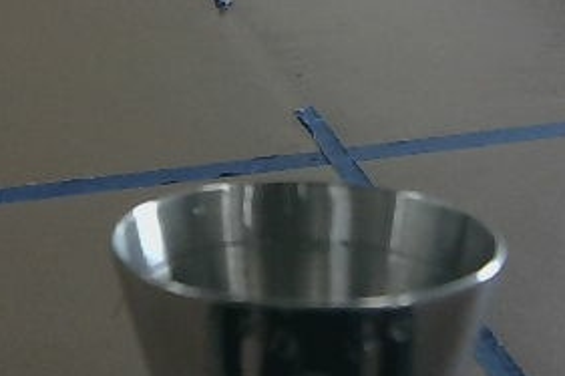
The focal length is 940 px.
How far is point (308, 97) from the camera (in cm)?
41.6
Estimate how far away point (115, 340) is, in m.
0.273
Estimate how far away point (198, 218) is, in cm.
19.4
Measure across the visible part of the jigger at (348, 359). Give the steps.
True span ~ 5.5 cm
Edges: (145, 359), (463, 359)
Apparent span = 463 - 145 = 318 px
